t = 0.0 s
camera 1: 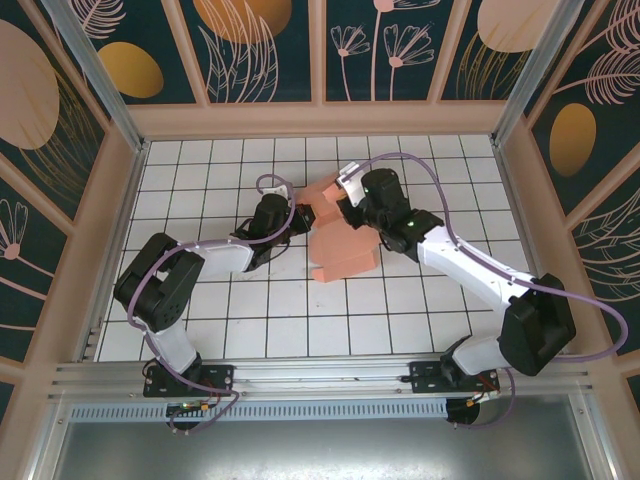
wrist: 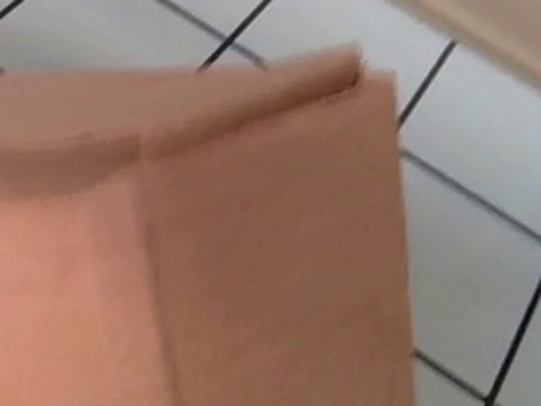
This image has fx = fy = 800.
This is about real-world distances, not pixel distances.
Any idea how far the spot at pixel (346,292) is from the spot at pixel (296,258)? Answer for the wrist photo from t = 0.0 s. Around 0.4 inches.
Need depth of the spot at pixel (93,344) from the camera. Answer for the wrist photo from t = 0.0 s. Around 3.1 inches.
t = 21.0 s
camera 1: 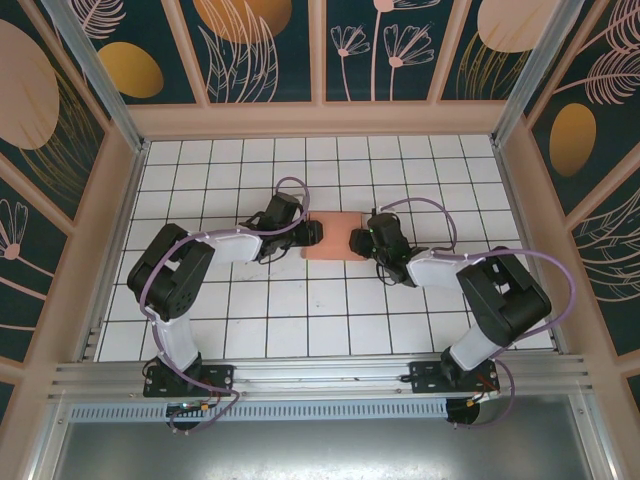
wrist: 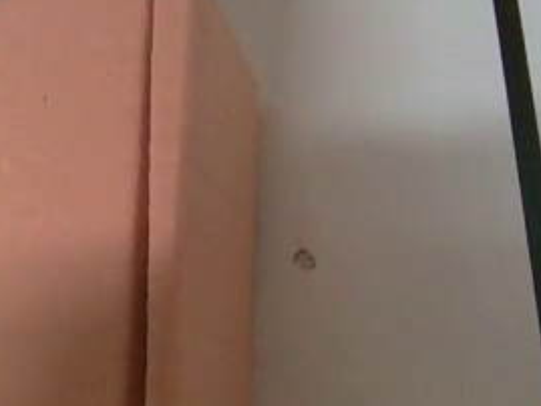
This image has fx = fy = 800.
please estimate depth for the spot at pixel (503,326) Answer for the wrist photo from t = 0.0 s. Close to 15.3 inches.
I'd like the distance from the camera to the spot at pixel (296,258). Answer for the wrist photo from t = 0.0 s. It's about 3.6 inches away.
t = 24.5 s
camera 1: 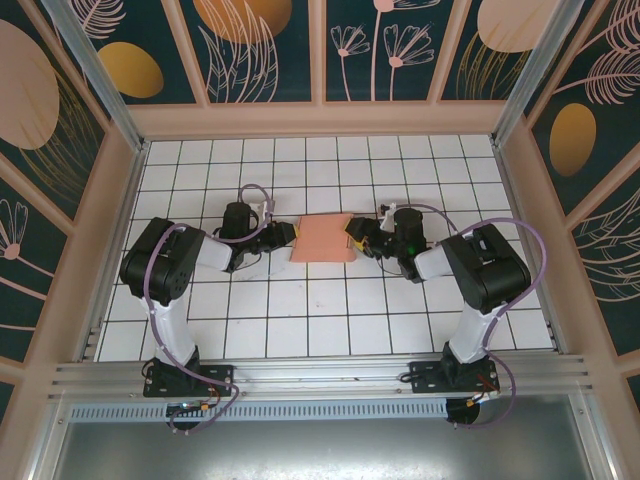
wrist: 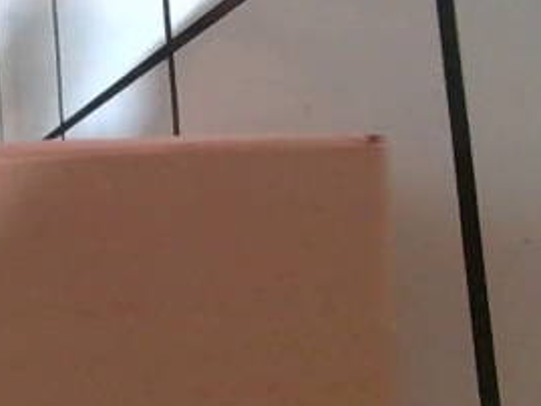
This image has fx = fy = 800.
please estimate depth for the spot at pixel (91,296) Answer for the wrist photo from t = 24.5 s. Looks like 3.0 inches.
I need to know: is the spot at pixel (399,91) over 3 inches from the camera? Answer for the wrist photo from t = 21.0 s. yes
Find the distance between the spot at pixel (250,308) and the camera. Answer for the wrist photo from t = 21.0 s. 5.4 inches or so.
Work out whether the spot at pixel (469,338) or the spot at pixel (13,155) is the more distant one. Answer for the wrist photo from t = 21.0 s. The spot at pixel (469,338), by depth.
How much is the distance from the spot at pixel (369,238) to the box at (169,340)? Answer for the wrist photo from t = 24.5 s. 0.9 inches
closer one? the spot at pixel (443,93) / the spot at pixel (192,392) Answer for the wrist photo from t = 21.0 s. The spot at pixel (192,392) is the nearer one.
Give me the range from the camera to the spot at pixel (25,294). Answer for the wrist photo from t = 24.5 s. Roughly 2.9 inches from the viewpoint.
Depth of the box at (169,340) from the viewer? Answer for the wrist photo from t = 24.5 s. That's 3.0 inches.
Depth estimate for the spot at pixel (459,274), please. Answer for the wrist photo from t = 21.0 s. 5.3 inches.
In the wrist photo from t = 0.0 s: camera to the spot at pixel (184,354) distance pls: Estimated at 3.2 inches.
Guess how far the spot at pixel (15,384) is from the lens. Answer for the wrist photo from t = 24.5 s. It's about 2.9 inches away.
